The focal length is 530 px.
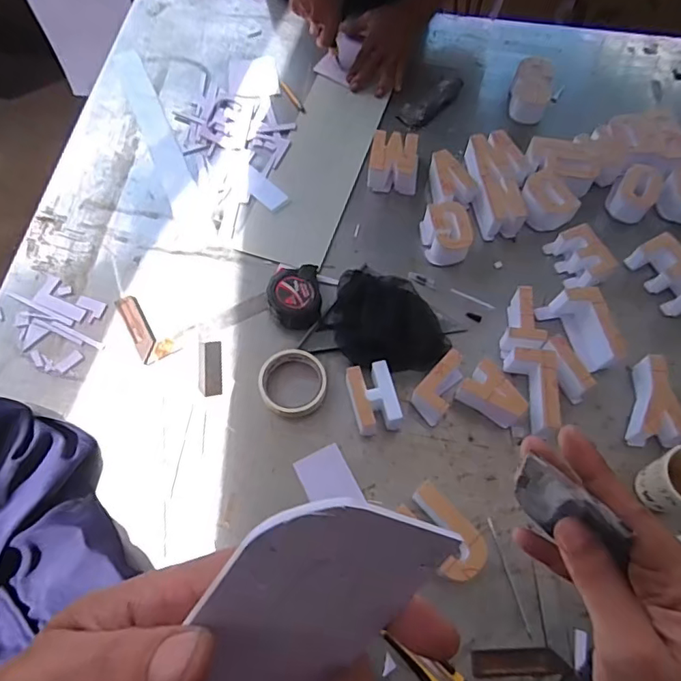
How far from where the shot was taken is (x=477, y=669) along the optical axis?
597mm

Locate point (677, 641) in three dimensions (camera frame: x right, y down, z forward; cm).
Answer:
(14.2, 12.7, 22.0)

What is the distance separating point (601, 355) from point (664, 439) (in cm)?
13.6

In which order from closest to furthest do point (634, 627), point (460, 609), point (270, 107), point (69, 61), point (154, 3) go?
point (634, 627) < point (460, 609) < point (270, 107) < point (154, 3) < point (69, 61)

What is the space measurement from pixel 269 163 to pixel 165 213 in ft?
0.635

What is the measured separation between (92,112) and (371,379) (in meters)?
0.706

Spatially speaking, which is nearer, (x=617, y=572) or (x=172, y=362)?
(x=617, y=572)

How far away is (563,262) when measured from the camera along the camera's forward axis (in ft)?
2.744

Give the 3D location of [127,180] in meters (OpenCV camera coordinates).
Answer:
(-0.353, -0.265, 0.898)

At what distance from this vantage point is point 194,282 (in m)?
0.812

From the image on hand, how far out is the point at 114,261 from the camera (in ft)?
2.704

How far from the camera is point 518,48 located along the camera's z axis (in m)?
1.087

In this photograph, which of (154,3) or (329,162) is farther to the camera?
(154,3)

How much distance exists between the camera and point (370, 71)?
0.993m

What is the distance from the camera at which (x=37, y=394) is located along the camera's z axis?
733 millimetres

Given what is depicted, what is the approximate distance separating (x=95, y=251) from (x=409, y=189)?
1.660ft

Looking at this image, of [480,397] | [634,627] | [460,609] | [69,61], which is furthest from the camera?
[69,61]

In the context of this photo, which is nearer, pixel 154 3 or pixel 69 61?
pixel 154 3

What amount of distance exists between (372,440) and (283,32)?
0.842 m

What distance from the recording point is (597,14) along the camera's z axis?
175.4cm

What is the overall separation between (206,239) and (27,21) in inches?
73.14

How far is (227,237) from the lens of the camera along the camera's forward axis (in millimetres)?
848

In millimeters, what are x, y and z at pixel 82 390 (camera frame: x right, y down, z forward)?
(-358, 70, 740)
